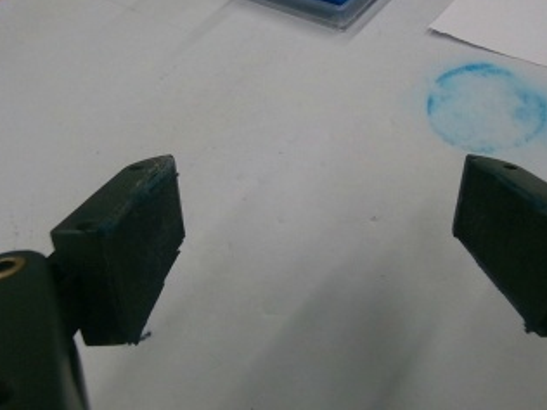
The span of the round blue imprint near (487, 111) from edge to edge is 4.6 cm.
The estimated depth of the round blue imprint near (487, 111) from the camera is 15.4 cm.
